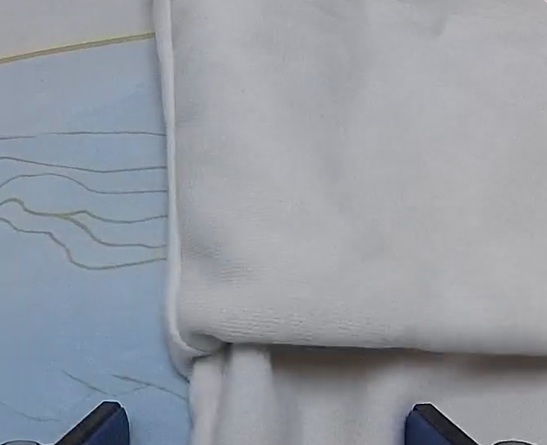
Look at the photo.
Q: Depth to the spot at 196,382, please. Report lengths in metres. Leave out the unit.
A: 0.156
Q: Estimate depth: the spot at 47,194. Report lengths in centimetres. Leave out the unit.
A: 20.0
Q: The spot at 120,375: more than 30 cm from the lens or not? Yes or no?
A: no
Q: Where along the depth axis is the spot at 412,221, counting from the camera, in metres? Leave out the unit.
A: 0.170
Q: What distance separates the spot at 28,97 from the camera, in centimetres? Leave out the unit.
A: 22.8
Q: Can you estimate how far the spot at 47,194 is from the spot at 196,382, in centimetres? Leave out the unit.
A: 8.8
